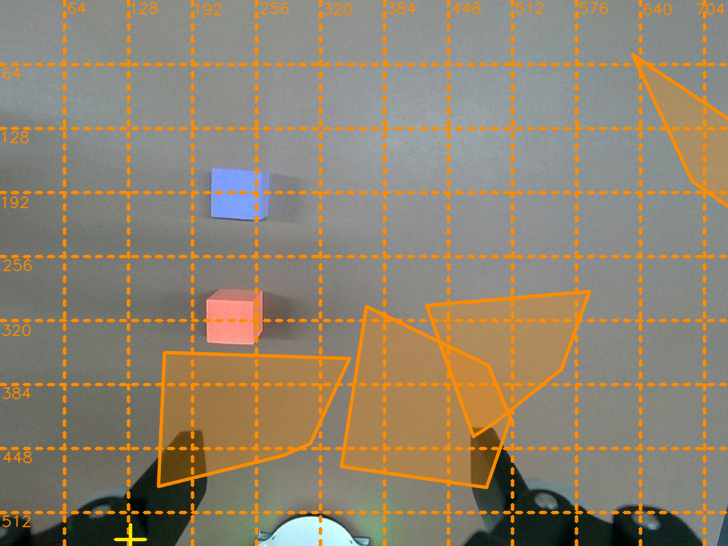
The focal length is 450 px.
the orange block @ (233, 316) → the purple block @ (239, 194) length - 158 millimeters.
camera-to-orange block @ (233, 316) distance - 589 millimeters.
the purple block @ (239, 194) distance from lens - 559 millimeters.
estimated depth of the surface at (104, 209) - 620 millimeters.
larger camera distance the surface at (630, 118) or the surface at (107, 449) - The surface at (107, 449).
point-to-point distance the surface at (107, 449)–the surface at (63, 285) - 266 millimeters.
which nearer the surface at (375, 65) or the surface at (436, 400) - The surface at (375, 65).
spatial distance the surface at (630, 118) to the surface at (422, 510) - 658 millimeters.
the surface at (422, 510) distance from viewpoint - 724 millimeters.
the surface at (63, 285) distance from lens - 643 millimeters.
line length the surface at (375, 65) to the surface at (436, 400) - 482 millimeters.
